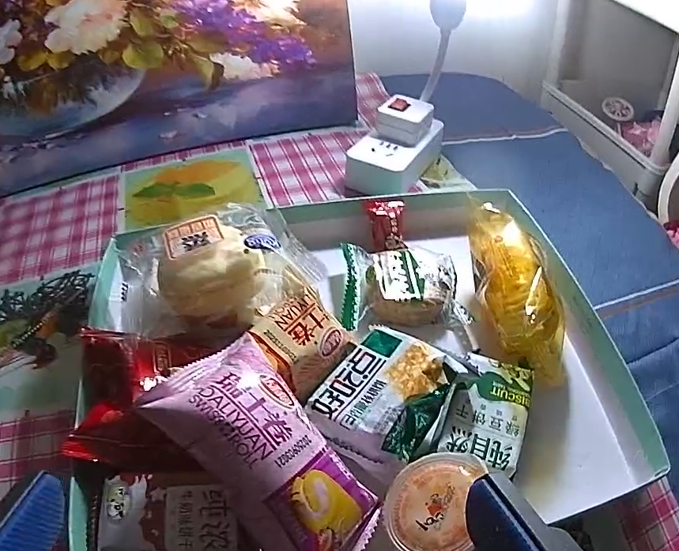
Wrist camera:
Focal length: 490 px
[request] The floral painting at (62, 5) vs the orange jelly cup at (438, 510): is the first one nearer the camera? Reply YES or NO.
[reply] NO
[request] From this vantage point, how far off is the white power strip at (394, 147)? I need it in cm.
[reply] Maybe 38.8 centimetres.
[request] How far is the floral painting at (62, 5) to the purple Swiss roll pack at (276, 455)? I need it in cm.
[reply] 41.9 centimetres
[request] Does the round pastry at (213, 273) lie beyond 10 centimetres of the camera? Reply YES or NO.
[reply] YES
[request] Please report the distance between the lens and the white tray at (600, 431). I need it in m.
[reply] Depth: 0.242 metres.
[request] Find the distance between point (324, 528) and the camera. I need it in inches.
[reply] Estimated at 6.1 inches.
